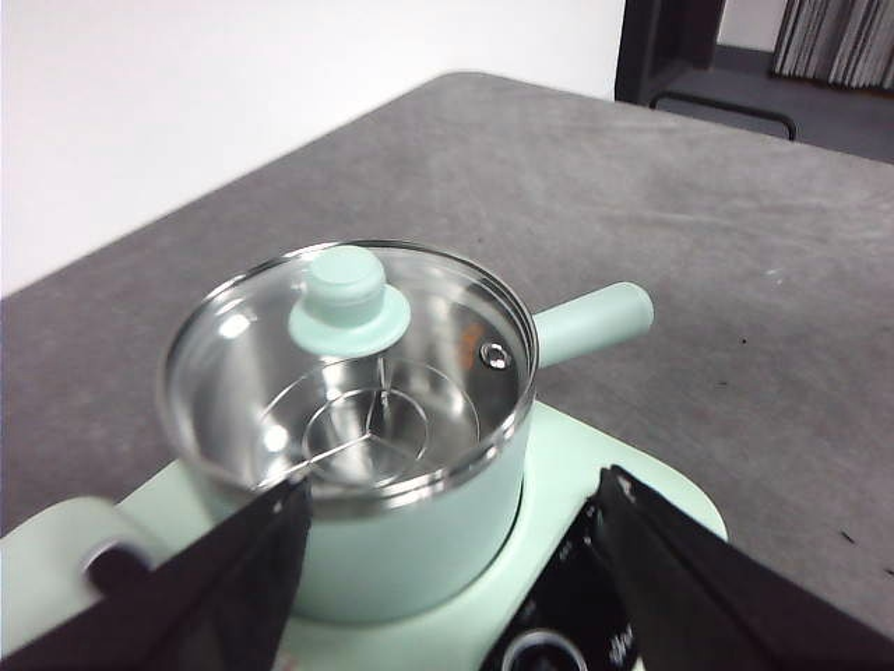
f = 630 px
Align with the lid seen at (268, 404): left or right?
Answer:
left
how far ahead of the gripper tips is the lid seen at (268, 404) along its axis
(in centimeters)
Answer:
17.1 centimetres
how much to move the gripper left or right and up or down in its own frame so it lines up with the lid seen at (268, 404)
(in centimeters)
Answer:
9.2 centimetres to the left, then 6.8 centimetres down
